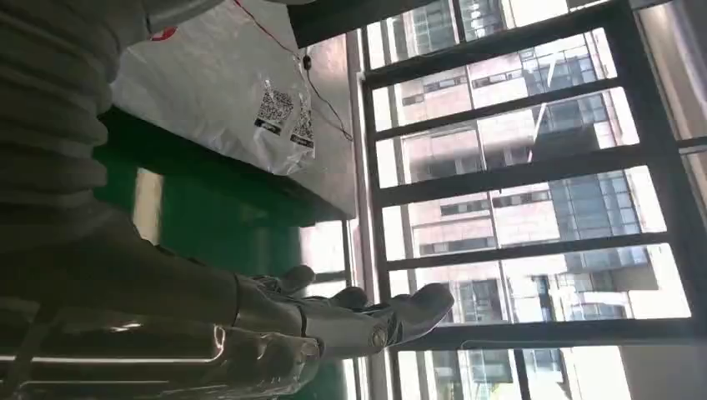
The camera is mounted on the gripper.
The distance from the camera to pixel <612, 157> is 2.52 m.
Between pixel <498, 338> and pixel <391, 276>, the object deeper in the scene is pixel <391, 276>.
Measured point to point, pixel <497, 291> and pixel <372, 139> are 1.68 m apart.
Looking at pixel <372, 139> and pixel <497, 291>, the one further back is pixel <372, 139>.
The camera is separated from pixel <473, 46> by 3.06 m.
